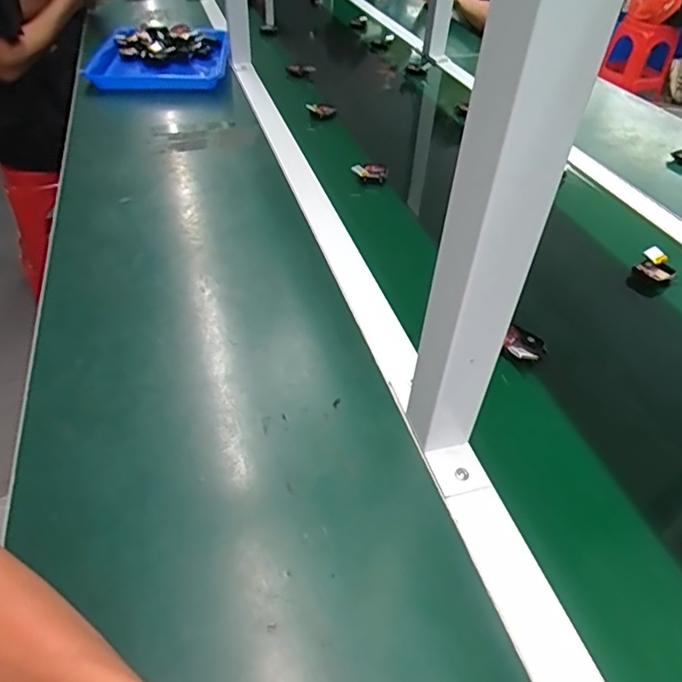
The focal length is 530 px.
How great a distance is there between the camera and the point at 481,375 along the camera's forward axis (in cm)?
36.5

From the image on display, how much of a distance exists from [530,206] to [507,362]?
23.4 cm

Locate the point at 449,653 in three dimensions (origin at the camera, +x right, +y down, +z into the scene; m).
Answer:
(0.065, 0.185, 0.314)

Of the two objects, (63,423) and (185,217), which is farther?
(185,217)

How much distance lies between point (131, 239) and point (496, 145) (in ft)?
1.524

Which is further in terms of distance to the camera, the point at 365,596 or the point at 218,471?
the point at 218,471

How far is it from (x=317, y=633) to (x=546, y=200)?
0.925ft

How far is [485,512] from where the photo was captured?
0.383 m

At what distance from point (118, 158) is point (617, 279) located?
2.234 ft

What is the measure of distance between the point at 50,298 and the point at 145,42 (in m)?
0.723

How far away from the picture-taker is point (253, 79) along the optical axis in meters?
1.021

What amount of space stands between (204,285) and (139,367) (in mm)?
124

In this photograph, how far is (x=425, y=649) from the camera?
1.033 feet

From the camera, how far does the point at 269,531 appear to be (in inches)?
14.38

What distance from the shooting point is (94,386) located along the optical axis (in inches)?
17.86

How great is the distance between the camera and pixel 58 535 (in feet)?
1.179

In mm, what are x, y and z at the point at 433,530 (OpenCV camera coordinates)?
(65, 132, 370)

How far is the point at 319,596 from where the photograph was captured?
13.24 inches

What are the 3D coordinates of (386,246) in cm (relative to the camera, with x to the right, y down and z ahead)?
(5.8, -12.1, 67.2)

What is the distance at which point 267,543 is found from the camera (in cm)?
36.0

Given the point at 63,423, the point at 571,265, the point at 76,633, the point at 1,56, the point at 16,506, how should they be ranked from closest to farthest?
the point at 76,633 < the point at 16,506 < the point at 63,423 < the point at 571,265 < the point at 1,56

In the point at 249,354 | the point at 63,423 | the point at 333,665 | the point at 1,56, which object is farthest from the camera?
the point at 1,56
